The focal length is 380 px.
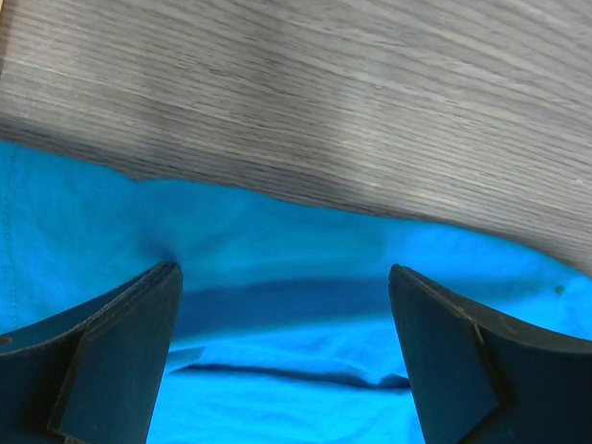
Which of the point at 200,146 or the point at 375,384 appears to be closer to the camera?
the point at 200,146

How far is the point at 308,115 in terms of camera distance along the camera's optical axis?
0.13 meters

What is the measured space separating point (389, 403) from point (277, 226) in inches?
5.47

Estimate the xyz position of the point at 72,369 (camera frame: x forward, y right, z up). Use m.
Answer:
(0.074, -0.045, -0.030)

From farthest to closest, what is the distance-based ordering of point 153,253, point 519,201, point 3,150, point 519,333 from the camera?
point 519,201 → point 153,253 → point 3,150 → point 519,333

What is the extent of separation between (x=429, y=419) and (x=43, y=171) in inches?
5.71

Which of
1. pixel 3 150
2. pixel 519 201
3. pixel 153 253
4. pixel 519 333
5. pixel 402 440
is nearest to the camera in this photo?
pixel 519 333

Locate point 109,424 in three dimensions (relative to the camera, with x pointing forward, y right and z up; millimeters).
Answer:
(89, -45, -49)

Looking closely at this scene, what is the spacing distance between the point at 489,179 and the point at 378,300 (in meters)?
0.07

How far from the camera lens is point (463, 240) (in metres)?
0.17

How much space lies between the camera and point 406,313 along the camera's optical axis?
0.13 meters

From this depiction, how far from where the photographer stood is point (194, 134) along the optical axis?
13.0 cm

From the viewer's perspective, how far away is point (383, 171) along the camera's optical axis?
0.15 meters

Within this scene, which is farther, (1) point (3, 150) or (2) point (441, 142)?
(2) point (441, 142)

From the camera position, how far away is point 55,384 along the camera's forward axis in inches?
2.71

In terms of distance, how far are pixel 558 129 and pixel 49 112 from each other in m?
0.19

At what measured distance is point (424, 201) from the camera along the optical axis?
161 millimetres

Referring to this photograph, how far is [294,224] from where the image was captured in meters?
0.15

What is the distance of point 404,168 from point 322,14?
0.07 metres

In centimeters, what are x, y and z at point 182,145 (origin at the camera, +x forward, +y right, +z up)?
(13.1, -4.0, 2.7)

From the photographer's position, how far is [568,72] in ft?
0.47

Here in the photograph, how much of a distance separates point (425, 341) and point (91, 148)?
12.4cm

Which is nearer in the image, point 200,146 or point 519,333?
point 519,333
